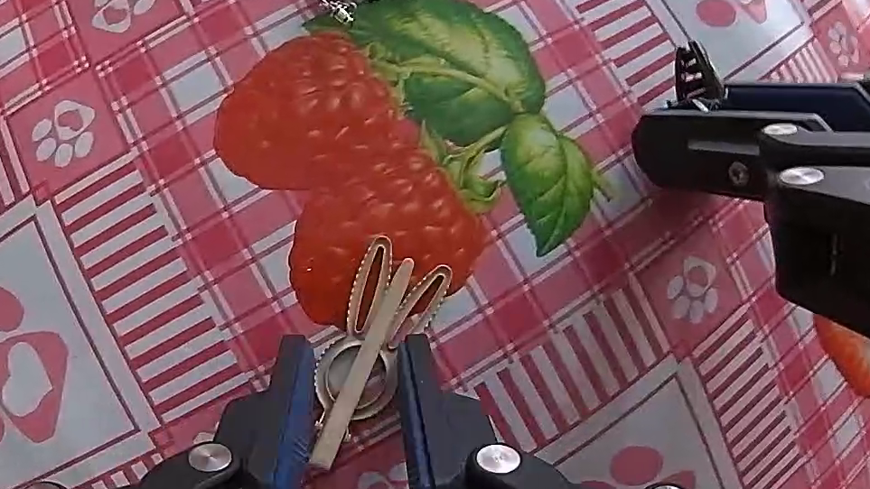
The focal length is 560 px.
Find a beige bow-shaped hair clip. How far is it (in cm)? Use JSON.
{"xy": [388, 307], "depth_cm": 13.0}
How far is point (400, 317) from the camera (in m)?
0.130
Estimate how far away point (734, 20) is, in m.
0.147
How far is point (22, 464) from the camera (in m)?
0.120
